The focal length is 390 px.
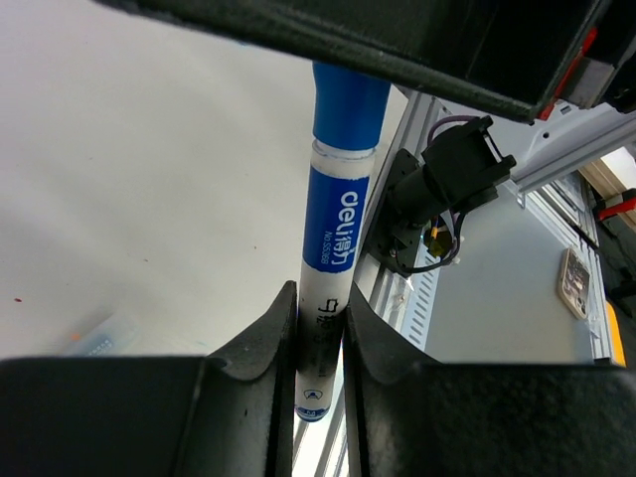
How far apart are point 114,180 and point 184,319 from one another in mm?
126

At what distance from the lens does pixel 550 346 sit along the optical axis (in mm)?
603

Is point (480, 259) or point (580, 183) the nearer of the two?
point (480, 259)

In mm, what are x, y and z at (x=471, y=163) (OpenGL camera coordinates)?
(151, 79, -397)

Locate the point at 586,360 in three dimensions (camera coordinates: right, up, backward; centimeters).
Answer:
(44.8, -20.5, -65.6)

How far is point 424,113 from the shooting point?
0.662 meters

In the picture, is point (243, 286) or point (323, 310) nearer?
point (323, 310)

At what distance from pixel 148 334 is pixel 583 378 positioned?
0.975 feet

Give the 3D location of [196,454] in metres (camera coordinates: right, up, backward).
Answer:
(-0.012, -0.020, -0.037)

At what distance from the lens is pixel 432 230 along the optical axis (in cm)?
53.9

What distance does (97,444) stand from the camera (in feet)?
0.100

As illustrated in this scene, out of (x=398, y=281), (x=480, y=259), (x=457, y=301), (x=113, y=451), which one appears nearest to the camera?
(x=113, y=451)

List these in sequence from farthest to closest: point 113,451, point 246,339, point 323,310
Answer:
point 323,310 > point 246,339 > point 113,451

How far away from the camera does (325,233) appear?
99 millimetres

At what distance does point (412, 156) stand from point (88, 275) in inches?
17.44

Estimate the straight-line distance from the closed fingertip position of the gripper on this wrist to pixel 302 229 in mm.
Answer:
261

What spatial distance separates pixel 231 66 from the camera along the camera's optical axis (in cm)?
44.1

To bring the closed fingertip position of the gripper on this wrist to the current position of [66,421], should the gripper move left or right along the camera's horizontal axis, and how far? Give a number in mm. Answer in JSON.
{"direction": "left", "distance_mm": 20}

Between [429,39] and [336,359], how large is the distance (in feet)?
0.318

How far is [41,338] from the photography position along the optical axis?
0.806 feet

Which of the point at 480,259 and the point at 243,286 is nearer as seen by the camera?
the point at 243,286

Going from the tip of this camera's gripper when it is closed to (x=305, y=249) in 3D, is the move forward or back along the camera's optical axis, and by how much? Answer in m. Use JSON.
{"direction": "back", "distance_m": 0.042}

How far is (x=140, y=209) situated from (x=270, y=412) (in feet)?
0.976

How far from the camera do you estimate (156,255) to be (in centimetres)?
30.9

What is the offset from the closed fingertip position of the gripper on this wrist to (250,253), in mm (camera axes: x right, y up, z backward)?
(-66, 6, -211)

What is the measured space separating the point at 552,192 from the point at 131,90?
2.781 feet

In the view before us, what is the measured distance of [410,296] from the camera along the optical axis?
460mm
